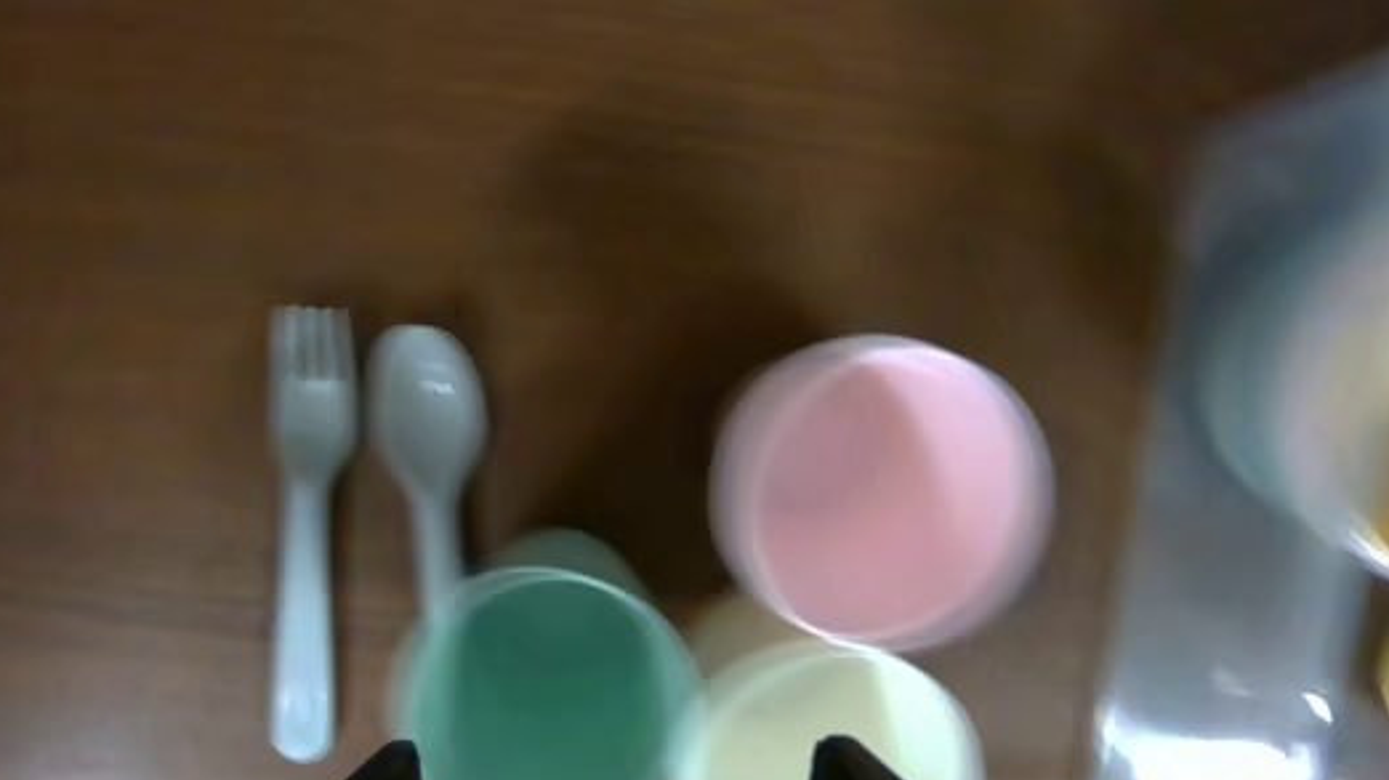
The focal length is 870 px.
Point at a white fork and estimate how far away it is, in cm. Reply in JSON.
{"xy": [315, 408], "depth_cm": 28.3}
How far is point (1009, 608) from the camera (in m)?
0.31
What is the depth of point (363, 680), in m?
0.31
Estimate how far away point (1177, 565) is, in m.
0.31
